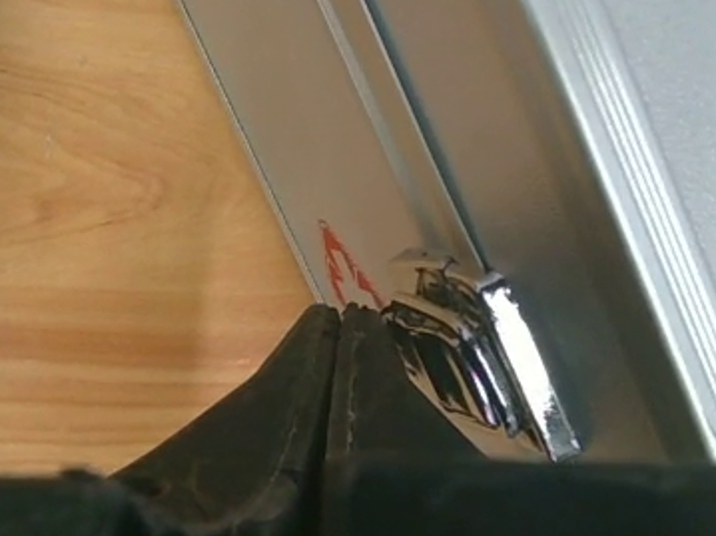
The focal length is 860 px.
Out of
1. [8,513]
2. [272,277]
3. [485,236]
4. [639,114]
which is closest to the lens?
[8,513]

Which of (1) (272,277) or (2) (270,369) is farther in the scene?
(1) (272,277)

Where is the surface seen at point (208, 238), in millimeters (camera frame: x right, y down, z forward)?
(-40, -8, 231)

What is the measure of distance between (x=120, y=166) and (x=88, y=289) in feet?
0.109

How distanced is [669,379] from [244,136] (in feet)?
0.515

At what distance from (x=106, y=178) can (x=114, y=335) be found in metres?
0.041

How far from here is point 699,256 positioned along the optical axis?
0.285ft

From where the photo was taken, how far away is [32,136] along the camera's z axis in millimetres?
216

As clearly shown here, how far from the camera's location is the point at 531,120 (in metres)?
0.087

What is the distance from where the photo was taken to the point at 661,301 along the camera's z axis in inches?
3.39

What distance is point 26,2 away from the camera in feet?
0.698

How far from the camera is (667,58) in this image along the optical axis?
0.277 feet

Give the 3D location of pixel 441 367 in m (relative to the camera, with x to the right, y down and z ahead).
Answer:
(0.012, 0.014, 0.126)

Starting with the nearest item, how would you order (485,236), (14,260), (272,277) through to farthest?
(485,236)
(14,260)
(272,277)

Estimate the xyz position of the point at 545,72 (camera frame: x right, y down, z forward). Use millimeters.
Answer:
(18, -19, 81)

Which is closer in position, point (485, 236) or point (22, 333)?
point (485, 236)

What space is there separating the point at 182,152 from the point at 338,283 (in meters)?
0.059

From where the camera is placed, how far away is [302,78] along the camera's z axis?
150 mm

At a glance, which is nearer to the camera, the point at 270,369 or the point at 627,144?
the point at 627,144

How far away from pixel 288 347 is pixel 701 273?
5.7cm

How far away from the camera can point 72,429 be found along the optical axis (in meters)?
0.224

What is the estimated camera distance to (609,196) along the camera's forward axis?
8.3cm

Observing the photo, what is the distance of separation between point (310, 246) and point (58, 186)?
0.218ft
